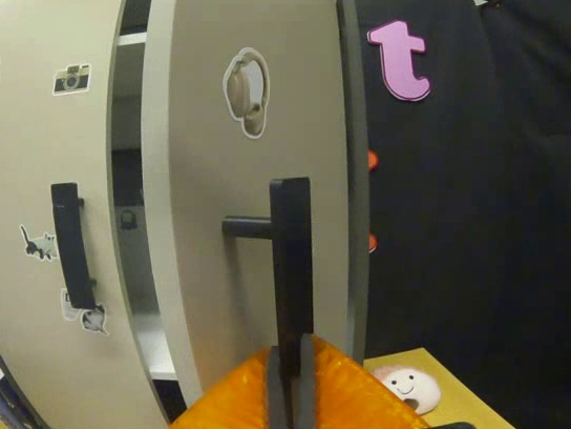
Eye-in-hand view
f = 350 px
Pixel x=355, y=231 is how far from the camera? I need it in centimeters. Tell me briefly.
It's 33.9 cm away.

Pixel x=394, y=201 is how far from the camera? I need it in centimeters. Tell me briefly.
It's 86.1 cm away.

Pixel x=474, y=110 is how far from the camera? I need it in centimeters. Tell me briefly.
It's 87.2 cm away.

